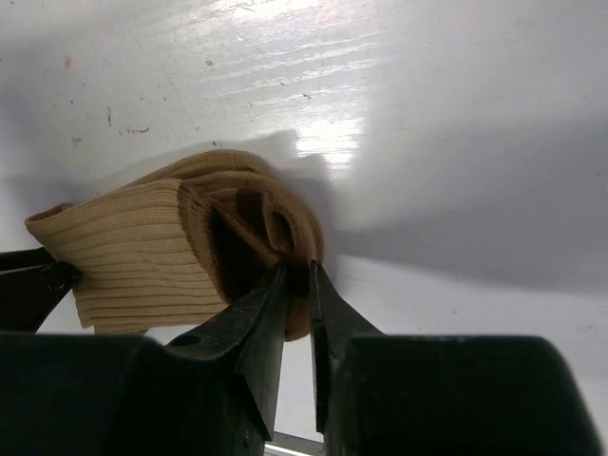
farther from camera: the spot at pixel (x=474, y=405) or the socks at (x=133, y=256)?
the socks at (x=133, y=256)
depth of the spot at pixel (x=287, y=74)
0.13 metres
Where along the depth axis is the spot at pixel (x=377, y=96), counting from the camera?
0.12 metres
Camera distance of the spot at pixel (x=346, y=265)?
0.16 metres
is the spot at pixel (x=484, y=28) more distant from the lens than the spot at pixel (x=422, y=161)
no
How far off is the spot at pixel (x=484, y=28) from the spot at pixel (x=422, y=161)?
0.04 metres
So is the spot at pixel (x=556, y=248) further from the camera than 0.3 metres, would you say?
no
